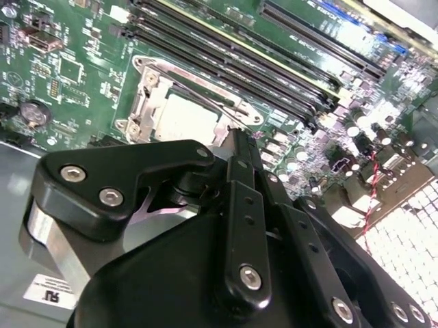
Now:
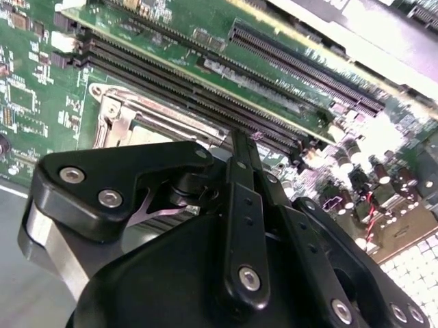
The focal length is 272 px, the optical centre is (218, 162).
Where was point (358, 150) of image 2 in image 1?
[363, 114]
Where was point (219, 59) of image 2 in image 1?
[248, 32]
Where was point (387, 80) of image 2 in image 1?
[393, 24]
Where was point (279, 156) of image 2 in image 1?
[295, 122]
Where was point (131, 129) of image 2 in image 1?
[166, 97]
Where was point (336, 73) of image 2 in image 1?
[345, 45]
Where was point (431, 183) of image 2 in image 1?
[425, 145]
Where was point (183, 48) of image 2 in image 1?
[219, 21]
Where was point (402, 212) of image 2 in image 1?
[401, 172]
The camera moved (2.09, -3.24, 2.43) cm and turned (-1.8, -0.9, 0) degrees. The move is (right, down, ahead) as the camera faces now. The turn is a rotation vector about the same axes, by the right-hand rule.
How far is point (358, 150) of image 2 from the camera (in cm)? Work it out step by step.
Match in image 1: (363, 114)
Lens distortion: small
Without the rotation = (363, 114) rotated by (1.8, 0.9, 0) degrees = (369, 105)
Disparity in y = 105 - 150 = -45 px
Pixels from centre = 105 - 162 = -57 px
Depth = (focal length · move down - pixels from centre · move ahead) / disparity = (272 · (-3.24) - (-57) · 2.43) / (-45) = (-881.28 - (-138.51)) / (-45) = -742.77 / (-45) = 16.5 cm
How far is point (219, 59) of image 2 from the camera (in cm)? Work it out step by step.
Match in image 1: (248, 32)
Lens distortion: small
Without the rotation = (248, 32) rotated by (1.8, 0.9, 0) degrees = (253, 21)
Disparity in y = 21 - 59 = -38 px
Pixels from centre = 21 - 162 = -141 px
Depth = (focal length · move down - pixels from centre · move ahead) / disparity = (272 · (-3.24) - (-141) · 2.43) / (-38) = (-881.28 - (-342.63)) / (-38) = -538.65 / (-38) = 14.2 cm
